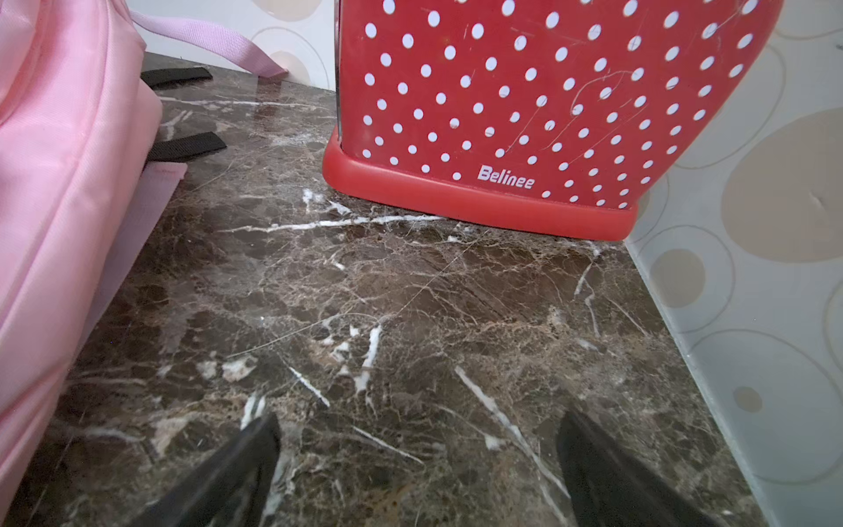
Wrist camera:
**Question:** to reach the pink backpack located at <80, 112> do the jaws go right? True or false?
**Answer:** False

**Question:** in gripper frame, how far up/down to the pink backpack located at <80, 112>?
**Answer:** Up 0.085 m

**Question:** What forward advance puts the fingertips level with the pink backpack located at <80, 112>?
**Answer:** Approx. 0.095 m

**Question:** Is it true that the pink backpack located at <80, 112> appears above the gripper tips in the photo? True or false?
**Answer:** True

